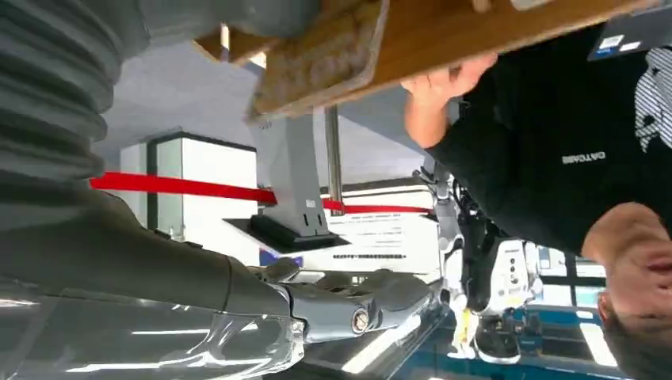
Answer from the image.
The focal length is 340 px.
The image puts the point at 468,321 at a depth of 1.84 m.
The direct distance between the point at 594,271 and the point at 468,321 works out to 7.36 m.
The range from the camera to the point at 594,271 is 7.30 m.
